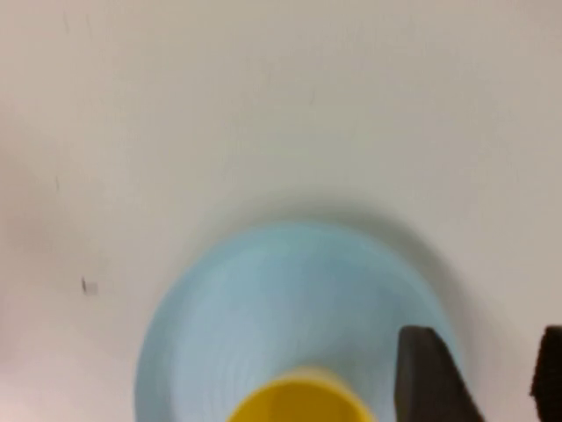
1. does pixel (106, 337) sit further than 26 centimeters away from the lens
Write 1 for yes and 0 for no.
1
2. Compare the depth of pixel (179, 63) and pixel (450, 396). Which is farther?
Pixel (179, 63).
3. In this picture, how far from the camera is pixel (229, 367) (centimetres)? Roughly is fine.
32 centimeters.
4. depth of pixel (270, 165)
Give it in centimetres. Roughly is fine.
32 centimeters.
5. How much distance separates the camera from pixel (409, 239) (centimetres)? Roughly is fine.
31 centimeters.
